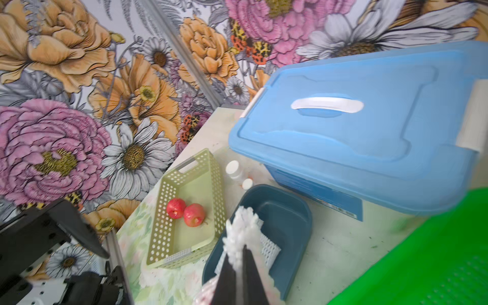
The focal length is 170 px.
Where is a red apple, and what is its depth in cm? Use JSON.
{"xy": [194, 215], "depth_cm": 47.9}
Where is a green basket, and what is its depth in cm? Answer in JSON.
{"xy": [180, 244], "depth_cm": 50.5}
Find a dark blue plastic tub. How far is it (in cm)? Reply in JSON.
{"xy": [283, 212], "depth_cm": 40.8}
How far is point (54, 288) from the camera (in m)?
0.396
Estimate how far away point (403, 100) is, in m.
0.225
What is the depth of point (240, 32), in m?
0.512
